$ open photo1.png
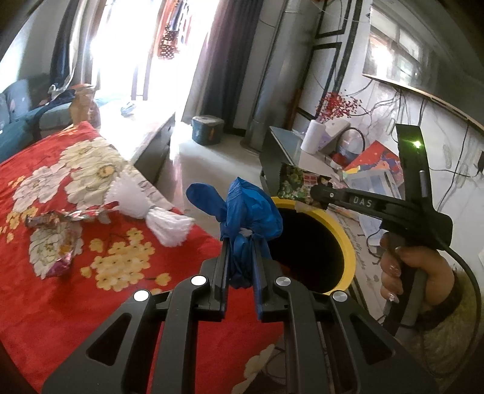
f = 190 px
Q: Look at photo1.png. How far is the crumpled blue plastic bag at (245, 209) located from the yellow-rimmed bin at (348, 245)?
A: 35.7 centimeters
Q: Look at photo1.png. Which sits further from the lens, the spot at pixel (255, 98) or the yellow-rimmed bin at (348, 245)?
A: the spot at pixel (255, 98)
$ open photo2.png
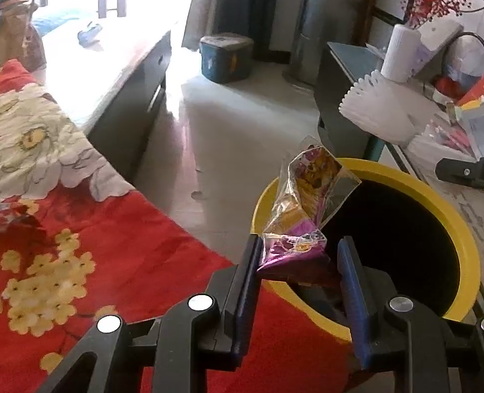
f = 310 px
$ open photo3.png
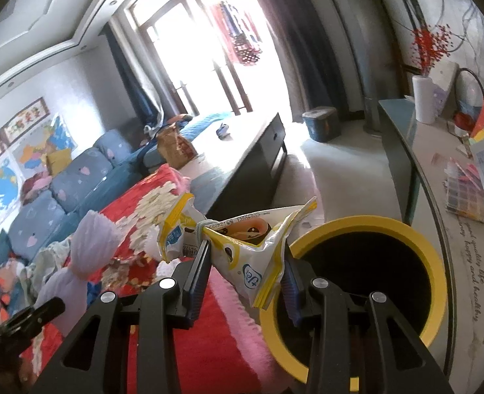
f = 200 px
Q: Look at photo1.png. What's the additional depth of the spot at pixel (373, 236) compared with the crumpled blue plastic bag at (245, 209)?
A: 40.9 centimeters
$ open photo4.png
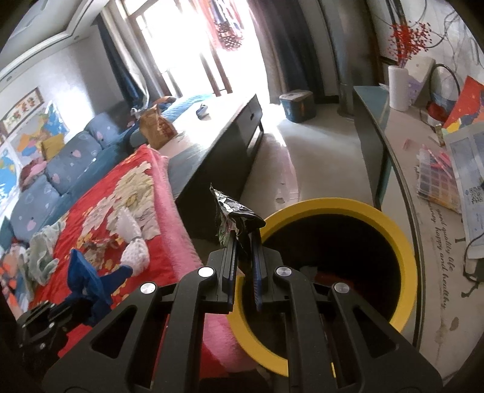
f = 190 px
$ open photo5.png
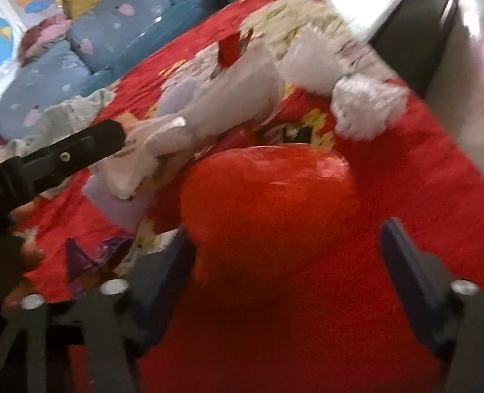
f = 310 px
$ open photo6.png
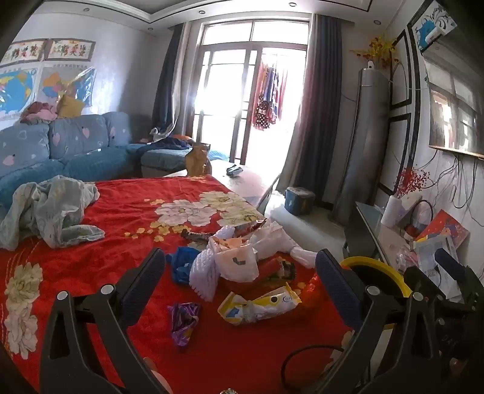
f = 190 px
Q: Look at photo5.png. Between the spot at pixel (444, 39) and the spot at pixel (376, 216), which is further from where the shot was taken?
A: the spot at pixel (444, 39)
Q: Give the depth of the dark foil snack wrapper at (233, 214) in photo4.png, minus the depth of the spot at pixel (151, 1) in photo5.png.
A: -217.7 centimeters
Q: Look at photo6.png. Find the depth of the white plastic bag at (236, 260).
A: 22.2 centimeters
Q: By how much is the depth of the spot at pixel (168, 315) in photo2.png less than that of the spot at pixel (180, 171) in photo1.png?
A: 128.1 centimeters
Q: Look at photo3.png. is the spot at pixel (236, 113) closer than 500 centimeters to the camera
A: yes
